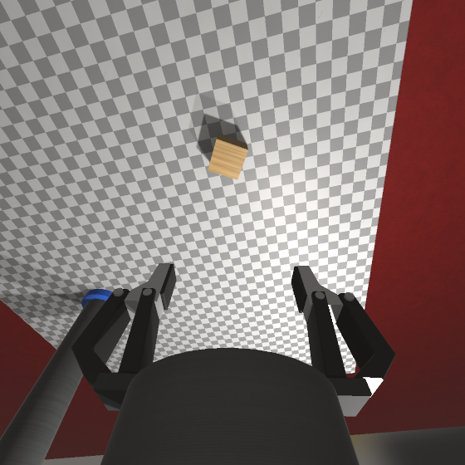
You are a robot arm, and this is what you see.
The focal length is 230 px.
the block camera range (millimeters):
341
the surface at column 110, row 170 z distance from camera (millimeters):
395
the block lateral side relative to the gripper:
left
